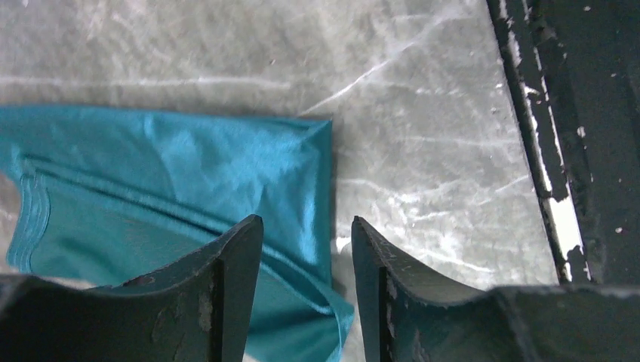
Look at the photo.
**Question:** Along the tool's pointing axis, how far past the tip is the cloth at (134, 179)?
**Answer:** 0.059 meters

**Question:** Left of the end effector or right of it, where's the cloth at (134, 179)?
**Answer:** left

